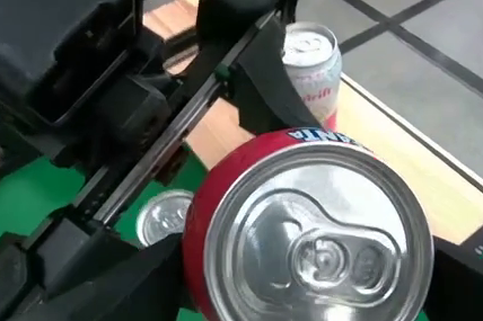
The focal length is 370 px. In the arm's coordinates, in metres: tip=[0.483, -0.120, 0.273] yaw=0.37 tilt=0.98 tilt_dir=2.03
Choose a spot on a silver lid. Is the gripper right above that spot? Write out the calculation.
Silver lid: at (317, 257)
Spot straight below the gripper: (308, 251)
Offset right in the image ≈ 0.003 m
Offset up in the image ≈ -0.013 m
Image right, in the arm's axes = (cos(yaw), sin(yaw)) = (cos(0.37), sin(0.37)) = (0.932, 0.362)
Image up, in the arm's axes = (-sin(yaw), cos(yaw)) = (-0.362, 0.932)
Move = offset right × image right + offset up × image up = 0.003 × (0.932, 0.362) + (-0.013) × (-0.362, 0.932) = (0.008, -0.011) m
New position = tip + move = (0.483, -0.120) + (0.008, -0.011) = (0.491, -0.131) m
Distance to move = √(0.008² + (-0.011)²) = 0.014 m
Lined up (within 0.02 m)? 0.014 < 0.02, so yes
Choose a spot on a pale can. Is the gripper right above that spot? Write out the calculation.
Pale can: at (310, 56)
Spot straight below the gripper: (308, 251)
Offset right in the image ≈ 0.009 m
Offset up in the image ≈ 0.212 m
Image right, in the arm's axes = (cos(yaw), sin(yaw)) = (cos(0.37), sin(0.37)) = (0.932, 0.362)
Image up, in the arm's axes = (-sin(yaw), cos(yaw)) = (-0.362, 0.932)
Move = offset right × image right + offset up × image up = 0.009 × (0.932, 0.362) + 0.212 × (-0.362, 0.932) = (-0.068, 0.201) m
New position = tip + move = (0.483, -0.120) + (-0.068, 0.201) = (0.415, 0.081) m
Distance to move = √((-0.068)² + 0.201²) = 0.212 m
Lined up (within 0.02 m)? 0.212 ≥ 0.02, so no
